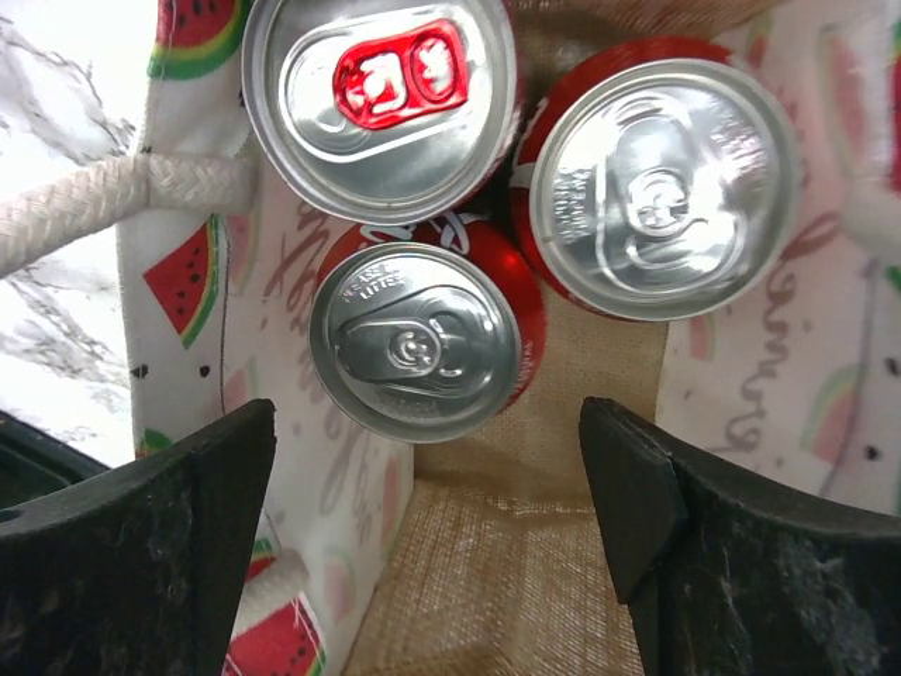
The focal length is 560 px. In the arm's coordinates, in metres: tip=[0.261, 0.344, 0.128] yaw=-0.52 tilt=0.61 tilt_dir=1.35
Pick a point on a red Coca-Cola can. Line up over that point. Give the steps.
Red Coca-Cola can: pixel (430, 320)
Spot straight below the gripper: (427, 408)
Error right in the picture ≈ 0.002 m
Error up in the picture ≈ 0.027 m
Picture right, in the arm's axes = (cos(yaw), sin(yaw)) = (cos(-0.52), sin(-0.52)) = (0.868, -0.497)
Picture up, in the arm's axes = (-sin(yaw), cos(yaw)) = (0.497, 0.868)
Move = error right · picture right + error up · picture up = 0.002 · (0.868, -0.497) + 0.027 · (0.497, 0.868) = (0.015, 0.022) m
Target = tip + move = (0.261, 0.344) + (0.015, 0.022) = (0.276, 0.366) m
Length of the move = √(0.015² + 0.022²) = 0.027 m
Lined up before the move (within 0.02 m)? 0.027 ≥ 0.02, so no
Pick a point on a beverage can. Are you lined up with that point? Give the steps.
Beverage can: pixel (383, 104)
Spot straight below the gripper: (427, 408)
Error right in the picture ≈ -0.001 m
Error up in the picture ≈ 0.072 m
Picture right, in the arm's axes = (cos(yaw), sin(yaw)) = (cos(-0.52), sin(-0.52)) = (0.868, -0.497)
Picture up, in the arm's axes = (-sin(yaw), cos(yaw)) = (0.497, 0.868)
Move = error right · picture right + error up · picture up = -0.001 · (0.868, -0.497) + 0.072 · (0.497, 0.868) = (0.035, 0.063) m
Target = tip + move = (0.261, 0.344) + (0.035, 0.063) = (0.296, 0.407) m
Length of the move = √(0.035² + 0.063²) = 0.072 m
Lined up (within 0.02 m)? 0.072 ≥ 0.02, so no
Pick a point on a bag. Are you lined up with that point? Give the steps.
Bag: pixel (493, 583)
Spot straight below the gripper: (427, 408)
Error right in the picture ≈ 0.018 m
Error up in the picture ≈ -0.066 m
Picture right, in the arm's axes = (cos(yaw), sin(yaw)) = (cos(-0.52), sin(-0.52)) = (0.868, -0.497)
Picture up, in the arm's axes = (-sin(yaw), cos(yaw)) = (0.497, 0.868)
Move = error right · picture right + error up · picture up = 0.018 · (0.868, -0.497) + (-0.066) · (0.497, 0.868) = (-0.017, -0.066) m
Target = tip + move = (0.261, 0.344) + (-0.017, -0.066) = (0.244, 0.278) m
Length of the move = √((-0.017)² + (-0.066)²) = 0.068 m
Lined up (within 0.02 m)? 0.068 ≥ 0.02, so no
